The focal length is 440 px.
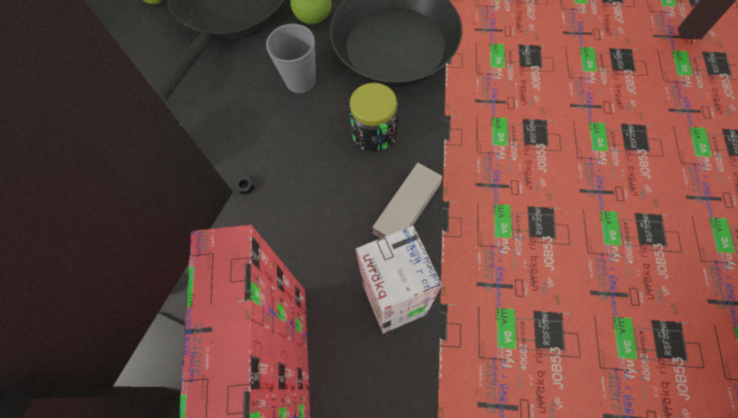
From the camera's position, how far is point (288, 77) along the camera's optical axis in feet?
2.49

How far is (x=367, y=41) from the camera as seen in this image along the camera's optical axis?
0.84 metres

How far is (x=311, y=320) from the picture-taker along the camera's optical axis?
2.123 feet

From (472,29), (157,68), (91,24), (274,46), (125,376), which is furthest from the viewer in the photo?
(472,29)

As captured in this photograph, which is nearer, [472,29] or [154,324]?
[154,324]

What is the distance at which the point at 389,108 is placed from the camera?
0.67 meters

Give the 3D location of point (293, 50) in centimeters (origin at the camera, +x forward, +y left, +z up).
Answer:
(78.5, 13.5, 28.3)

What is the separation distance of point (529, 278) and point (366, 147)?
1.03 meters

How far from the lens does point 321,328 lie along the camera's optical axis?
2.106 ft

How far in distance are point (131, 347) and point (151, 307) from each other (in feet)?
0.16

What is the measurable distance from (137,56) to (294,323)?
0.64 m

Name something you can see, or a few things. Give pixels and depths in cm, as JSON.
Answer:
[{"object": "nut", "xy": [243, 181], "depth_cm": 73.0}, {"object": "pan", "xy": [396, 38], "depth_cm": 83.9}, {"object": "box", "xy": [398, 278], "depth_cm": 46.3}, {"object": "block", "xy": [408, 201], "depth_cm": 68.0}]

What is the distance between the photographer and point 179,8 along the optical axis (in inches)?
33.96

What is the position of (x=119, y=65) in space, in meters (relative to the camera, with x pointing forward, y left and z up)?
(0.343, 0.195, 0.112)

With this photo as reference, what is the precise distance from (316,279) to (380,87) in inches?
12.36

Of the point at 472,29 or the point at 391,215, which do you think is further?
the point at 472,29

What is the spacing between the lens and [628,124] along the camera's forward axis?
175.0 centimetres

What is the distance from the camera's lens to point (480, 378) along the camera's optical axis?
4.640 feet
